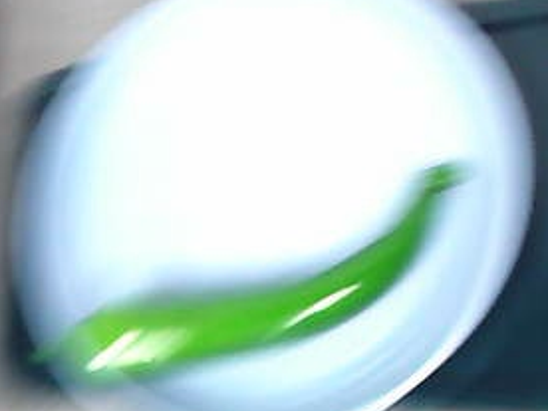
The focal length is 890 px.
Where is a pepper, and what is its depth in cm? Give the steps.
Location: (251, 302)
Edges: (75, 379), (429, 227)
Size in pixels = √((429 − 75)² + (379 − 227)²) = 385 px
Actual size ≈ 14.8 cm
Distance from the camera = focal length × actual size / size in pixels = 890 × 14.8 / 385 = 34.2 cm
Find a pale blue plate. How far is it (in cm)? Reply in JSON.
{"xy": [271, 88], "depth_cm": 37.6}
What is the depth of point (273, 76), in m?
0.375
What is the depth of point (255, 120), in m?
0.379
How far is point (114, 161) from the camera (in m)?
0.393
